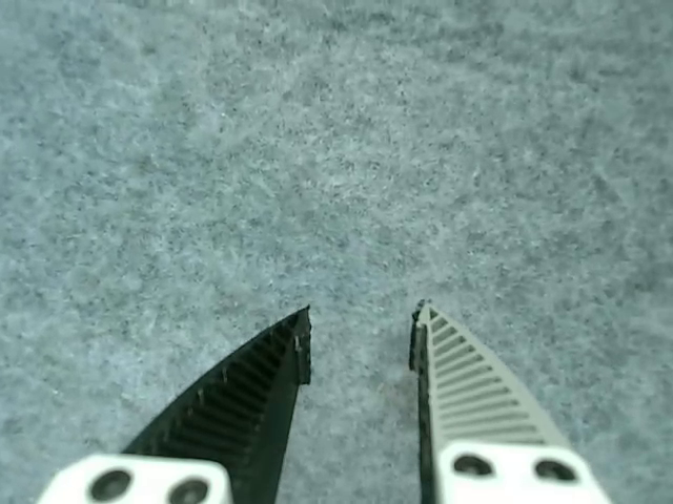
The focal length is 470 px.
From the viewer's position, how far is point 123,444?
0.135 meters

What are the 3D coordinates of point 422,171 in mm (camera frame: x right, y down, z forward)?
(23, -21, 125)

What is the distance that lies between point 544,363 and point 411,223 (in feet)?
0.170

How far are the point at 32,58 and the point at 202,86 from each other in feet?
0.156

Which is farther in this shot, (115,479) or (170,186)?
(170,186)

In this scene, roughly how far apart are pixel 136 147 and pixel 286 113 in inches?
1.65

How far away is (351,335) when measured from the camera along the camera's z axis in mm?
129

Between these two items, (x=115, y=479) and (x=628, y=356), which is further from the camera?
(x=628, y=356)

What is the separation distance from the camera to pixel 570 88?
121 mm

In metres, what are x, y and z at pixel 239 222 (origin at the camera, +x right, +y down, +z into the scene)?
(-0.026, -0.008, 0.129)

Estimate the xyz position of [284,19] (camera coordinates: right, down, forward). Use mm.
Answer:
(-13, -60, 123)

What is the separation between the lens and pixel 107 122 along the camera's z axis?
0.422 feet

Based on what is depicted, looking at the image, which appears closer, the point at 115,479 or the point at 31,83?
the point at 115,479

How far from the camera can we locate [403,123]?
0.124 m

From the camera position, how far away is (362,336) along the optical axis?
0.128 meters

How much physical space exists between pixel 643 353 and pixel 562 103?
6.9 centimetres

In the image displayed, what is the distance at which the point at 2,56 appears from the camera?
128 mm

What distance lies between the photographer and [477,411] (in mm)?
88

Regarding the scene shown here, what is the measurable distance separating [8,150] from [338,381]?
110 mm

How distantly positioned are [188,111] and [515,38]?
0.284 ft

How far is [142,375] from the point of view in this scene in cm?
13.3
